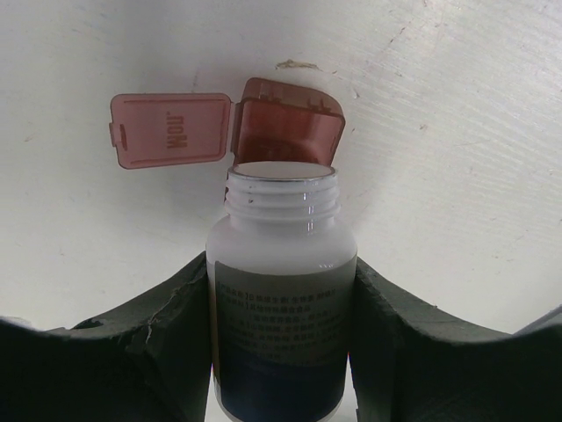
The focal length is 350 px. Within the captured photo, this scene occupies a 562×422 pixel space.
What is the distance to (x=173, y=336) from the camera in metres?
0.083

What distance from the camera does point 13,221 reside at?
192 millimetres

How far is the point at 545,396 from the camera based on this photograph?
0.117 feet

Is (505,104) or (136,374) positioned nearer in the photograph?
(136,374)

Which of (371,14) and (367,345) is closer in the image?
(367,345)

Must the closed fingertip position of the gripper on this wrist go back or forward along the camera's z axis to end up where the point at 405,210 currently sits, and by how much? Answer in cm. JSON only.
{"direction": "forward", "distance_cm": 3.1}

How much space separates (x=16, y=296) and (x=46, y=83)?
0.599 feet

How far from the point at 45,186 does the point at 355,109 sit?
6.18 inches

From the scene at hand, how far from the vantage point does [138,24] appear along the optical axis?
4.77 inches

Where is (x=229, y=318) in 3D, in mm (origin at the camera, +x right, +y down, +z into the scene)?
(-16, 32, 105)

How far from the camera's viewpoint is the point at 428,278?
22.0 cm

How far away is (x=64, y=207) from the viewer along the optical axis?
18.3 centimetres

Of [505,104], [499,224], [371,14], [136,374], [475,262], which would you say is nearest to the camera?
[136,374]

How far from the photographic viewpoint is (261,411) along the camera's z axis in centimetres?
10.8

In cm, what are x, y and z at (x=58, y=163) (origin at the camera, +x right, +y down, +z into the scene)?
(-10.7, -2.5, 16.3)

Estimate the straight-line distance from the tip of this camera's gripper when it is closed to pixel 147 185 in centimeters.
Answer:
7.8

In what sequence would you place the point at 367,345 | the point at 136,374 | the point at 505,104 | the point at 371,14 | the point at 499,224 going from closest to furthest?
1. the point at 136,374
2. the point at 367,345
3. the point at 371,14
4. the point at 505,104
5. the point at 499,224

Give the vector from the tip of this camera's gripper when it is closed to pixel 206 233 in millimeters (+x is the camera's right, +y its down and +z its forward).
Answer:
(-42, -7, 46)

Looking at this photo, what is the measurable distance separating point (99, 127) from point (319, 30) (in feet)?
0.331

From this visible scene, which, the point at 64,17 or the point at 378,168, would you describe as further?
the point at 378,168

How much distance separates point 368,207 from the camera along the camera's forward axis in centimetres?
18.0

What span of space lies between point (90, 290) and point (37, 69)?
0.156 meters

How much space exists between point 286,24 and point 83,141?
0.103m

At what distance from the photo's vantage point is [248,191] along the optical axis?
0.324 feet

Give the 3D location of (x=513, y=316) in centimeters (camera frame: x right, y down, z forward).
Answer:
(17.0, 7.4, 25.0)

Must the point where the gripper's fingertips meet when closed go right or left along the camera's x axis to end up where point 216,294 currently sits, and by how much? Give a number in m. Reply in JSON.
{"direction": "left", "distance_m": 0.021}

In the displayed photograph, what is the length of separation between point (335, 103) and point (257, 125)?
0.030 m
